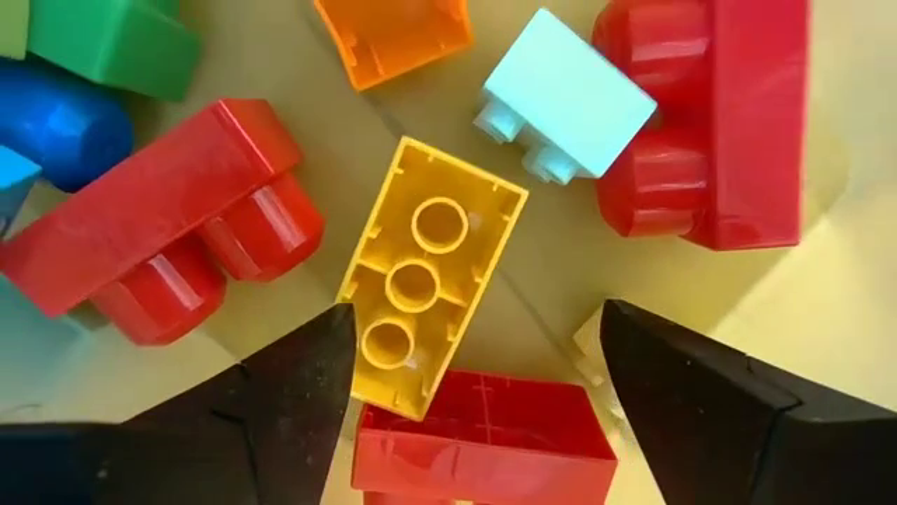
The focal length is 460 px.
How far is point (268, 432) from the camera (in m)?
0.063
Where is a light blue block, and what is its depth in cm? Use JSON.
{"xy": [23, 176], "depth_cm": 9.1}
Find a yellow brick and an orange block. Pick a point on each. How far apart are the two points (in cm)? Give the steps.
Yellow brick: at (446, 208), depth ≈ 10.7 cm
Orange block: at (394, 35), depth ≈ 10.6 cm
Offset in the image plane ≈ 4.2 cm
Depth offset = 10.7 − 10.6 = 0.1 cm
Total distance = √(offset in the image plane² + depth offset²) = √(4.2² + 0.1²) = 4.2 cm
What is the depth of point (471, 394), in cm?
12.6
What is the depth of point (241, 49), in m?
0.122
